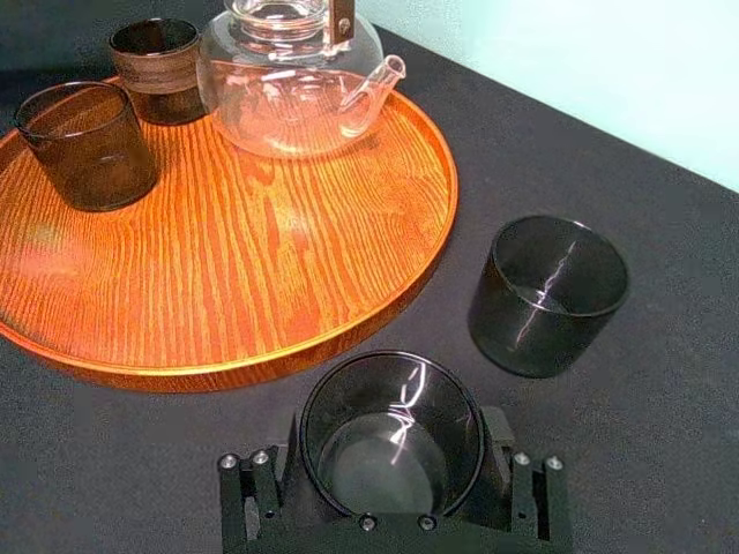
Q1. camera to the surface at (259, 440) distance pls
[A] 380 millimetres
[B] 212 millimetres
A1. [B]

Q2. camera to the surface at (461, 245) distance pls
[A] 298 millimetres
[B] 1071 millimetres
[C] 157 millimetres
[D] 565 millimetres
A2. [A]

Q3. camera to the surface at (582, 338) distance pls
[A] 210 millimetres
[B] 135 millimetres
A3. [A]

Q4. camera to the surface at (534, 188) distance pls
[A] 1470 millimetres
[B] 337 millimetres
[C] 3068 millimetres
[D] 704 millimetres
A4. [B]

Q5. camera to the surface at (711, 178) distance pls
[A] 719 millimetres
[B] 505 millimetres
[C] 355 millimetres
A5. [C]

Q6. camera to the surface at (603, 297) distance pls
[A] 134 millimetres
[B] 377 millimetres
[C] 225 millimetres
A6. [C]

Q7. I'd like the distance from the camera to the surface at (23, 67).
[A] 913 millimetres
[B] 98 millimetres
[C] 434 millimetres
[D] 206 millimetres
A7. [C]

